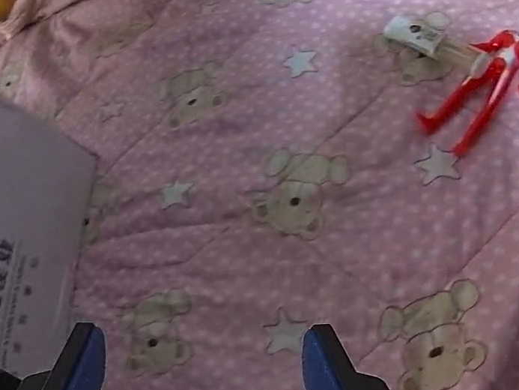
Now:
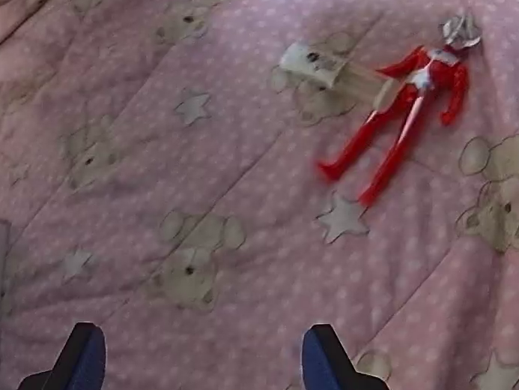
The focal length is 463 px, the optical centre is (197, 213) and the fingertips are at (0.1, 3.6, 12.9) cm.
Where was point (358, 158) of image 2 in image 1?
[452, 116]
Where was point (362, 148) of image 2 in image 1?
[456, 108]
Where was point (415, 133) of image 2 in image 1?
[501, 100]
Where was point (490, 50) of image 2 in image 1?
out of view
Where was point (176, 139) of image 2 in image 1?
[283, 88]
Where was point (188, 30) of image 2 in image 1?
out of view
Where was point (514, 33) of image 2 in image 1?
out of view
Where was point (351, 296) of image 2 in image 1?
[445, 230]
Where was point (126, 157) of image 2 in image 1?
[233, 100]
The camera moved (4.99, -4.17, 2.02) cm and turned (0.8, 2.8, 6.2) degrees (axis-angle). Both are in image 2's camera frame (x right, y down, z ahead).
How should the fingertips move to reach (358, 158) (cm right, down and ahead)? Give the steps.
Match in image 1: (452, 116)
Lens distortion: too large to triangulate
Depth by eye ≈ 23.2 cm
Right of the camera ≈ 8.5 cm
Down from the camera ≈ -2.9 cm
Offset = (right, down, depth) - fingertips = (8.5, -2.9, 23.2) - (0.1, 3.6, 12.9) = (8.4, -6.5, 10.3) cm
Would closing now pinch that exact spot? no
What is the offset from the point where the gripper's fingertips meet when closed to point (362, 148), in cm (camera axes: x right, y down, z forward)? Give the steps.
Match in image 1: (456, 108)
Lens distortion: too large to triangulate
Depth by eye ≈ 23.1 cm
Right of the camera ≈ 8.7 cm
Down from the camera ≈ -3.4 cm
Offset = (right, down, depth) - fingertips = (8.7, -3.4, 23.1) - (0.1, 3.6, 12.9) = (8.6, -7.0, 10.2) cm
Would closing now pinch that exact spot? no
